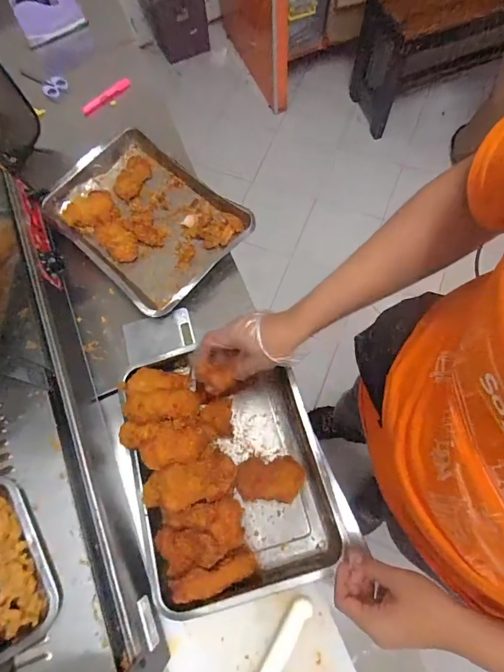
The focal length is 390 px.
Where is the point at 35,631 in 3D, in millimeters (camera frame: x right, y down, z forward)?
(-264, 361, 479)

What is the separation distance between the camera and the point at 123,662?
0.476m

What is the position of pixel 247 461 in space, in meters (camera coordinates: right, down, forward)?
(-0.008, 0.203, 0.636)

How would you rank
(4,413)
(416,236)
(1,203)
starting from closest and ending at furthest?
1. (416,236)
2. (4,413)
3. (1,203)

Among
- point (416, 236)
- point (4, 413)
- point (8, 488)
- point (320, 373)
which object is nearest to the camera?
point (416, 236)

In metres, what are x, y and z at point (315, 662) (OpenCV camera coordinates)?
(0.091, 0.468, 0.563)

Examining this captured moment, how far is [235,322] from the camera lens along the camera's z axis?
0.548 metres

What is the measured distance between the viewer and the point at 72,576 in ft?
1.716

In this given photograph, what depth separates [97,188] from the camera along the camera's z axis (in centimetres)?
83.0

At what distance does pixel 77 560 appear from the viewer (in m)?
0.527

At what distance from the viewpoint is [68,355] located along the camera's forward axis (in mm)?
746

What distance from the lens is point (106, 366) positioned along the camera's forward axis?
72.9 centimetres

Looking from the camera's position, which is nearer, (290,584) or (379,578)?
(379,578)

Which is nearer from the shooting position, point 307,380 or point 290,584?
point 290,584

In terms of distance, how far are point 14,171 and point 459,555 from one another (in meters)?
0.920

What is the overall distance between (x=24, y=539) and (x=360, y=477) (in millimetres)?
1062

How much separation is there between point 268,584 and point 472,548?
31.7 cm

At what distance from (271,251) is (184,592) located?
588mm

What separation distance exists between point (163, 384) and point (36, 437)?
19.7 cm

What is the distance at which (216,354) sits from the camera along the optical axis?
57.6cm

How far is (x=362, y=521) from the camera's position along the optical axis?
4.308 ft

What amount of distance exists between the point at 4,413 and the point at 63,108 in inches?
30.46

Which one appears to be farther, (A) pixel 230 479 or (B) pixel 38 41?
(B) pixel 38 41
